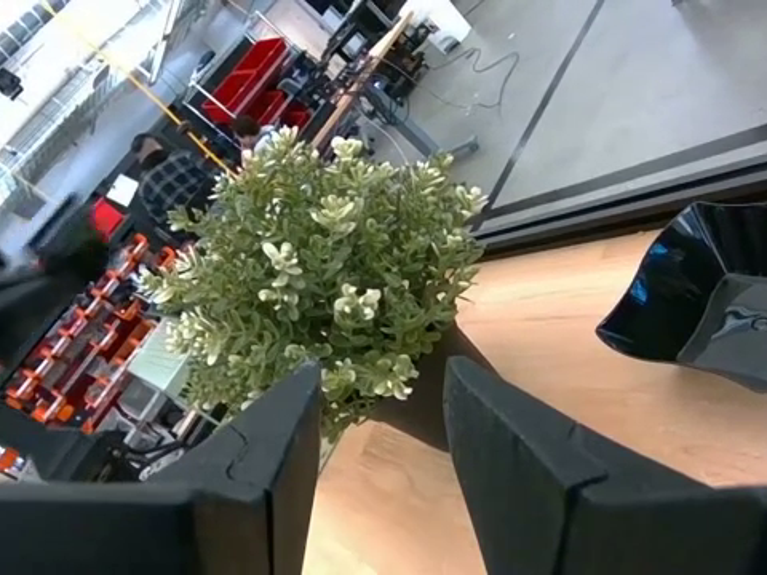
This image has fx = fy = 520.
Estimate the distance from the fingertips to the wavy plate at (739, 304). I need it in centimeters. 23.4 cm.
